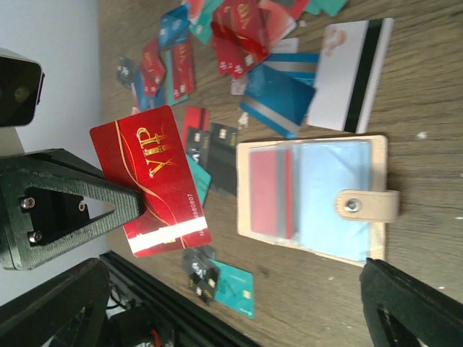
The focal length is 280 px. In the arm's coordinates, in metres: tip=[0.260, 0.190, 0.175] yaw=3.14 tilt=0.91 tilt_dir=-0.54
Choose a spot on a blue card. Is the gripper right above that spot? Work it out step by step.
Blue card: pixel (277, 99)
Going straight down, the gripper lands at: (395, 220)
Offset right in the picture ≈ -0.112 m
Offset up in the picture ≈ 0.105 m
Picture right, in the arm's axes = (cos(yaw), sin(yaw)) = (cos(3.14), sin(3.14)) = (-1.000, 0.002)
Picture up, in the arm's axes = (-sin(yaw), cos(yaw)) = (-0.002, -1.000)
Move = offset right × picture right + offset up × picture up = -0.112 × (-1.000, 0.002) + 0.105 × (-0.002, -1.000) = (0.112, -0.105) m
Goal = tip + move = (0.260, 0.190) + (0.112, -0.105) = (0.372, 0.085) m
Length of the move = √(0.112² + (-0.105)²) = 0.154 m
Lined up (within 0.02 m)? 0.154 ≥ 0.02, so no
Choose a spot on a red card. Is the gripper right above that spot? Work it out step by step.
Red card: pixel (139, 147)
Going straight down, the gripper lands at: (395, 220)
Offset right in the picture ≈ -0.087 m
Offset up in the picture ≈ 0.048 m
Picture right, in the arm's axes = (cos(yaw), sin(yaw)) = (cos(3.14), sin(3.14)) = (-1.000, 0.002)
Picture up, in the arm's axes = (-sin(yaw), cos(yaw)) = (-0.002, -1.000)
Move = offset right × picture right + offset up × picture up = -0.087 × (-1.000, 0.002) + 0.048 × (-0.002, -1.000) = (0.087, -0.048) m
Goal = tip + move = (0.260, 0.190) + (0.087, -0.048) = (0.347, 0.142) m
Length of the move = √(0.087² + (-0.048)²) = 0.099 m
Lined up (within 0.02 m)? 0.099 ≥ 0.02, so no
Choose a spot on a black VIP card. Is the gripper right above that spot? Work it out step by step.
Black VIP card: pixel (198, 139)
Going straight down, the gripper lands at: (395, 220)
Offset right in the picture ≈ -0.249 m
Offset up in the picture ≈ 0.076 m
Picture right, in the arm's axes = (cos(yaw), sin(yaw)) = (cos(3.14), sin(3.14)) = (-1.000, 0.002)
Picture up, in the arm's axes = (-sin(yaw), cos(yaw)) = (-0.002, -1.000)
Move = offset right × picture right + offset up × picture up = -0.249 × (-1.000, 0.002) + 0.076 × (-0.002, -1.000) = (0.249, -0.076) m
Goal = tip + move = (0.260, 0.190) + (0.249, -0.076) = (0.509, 0.114) m
Length of the move = √(0.249² + (-0.076)²) = 0.260 m
Lined up (within 0.02 m)? 0.260 ≥ 0.02, so no
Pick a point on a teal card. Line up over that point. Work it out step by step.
Teal card: pixel (235, 287)
Going straight down, the gripper lands at: (395, 220)
Offset right in the picture ≈ -0.184 m
Offset up in the picture ≈ -0.110 m
Picture right, in the arm's axes = (cos(yaw), sin(yaw)) = (cos(3.14), sin(3.14)) = (-1.000, 0.002)
Picture up, in the arm's axes = (-sin(yaw), cos(yaw)) = (-0.002, -1.000)
Move = offset right × picture right + offset up × picture up = -0.184 × (-1.000, 0.002) + (-0.110) × (-0.002, -1.000) = (0.184, 0.110) m
Goal = tip + move = (0.260, 0.190) + (0.184, 0.110) = (0.444, 0.300) m
Length of the move = √(0.184² + 0.110²) = 0.214 m
Lined up to begin with (within 0.02 m)? 0.214 ≥ 0.02, so no
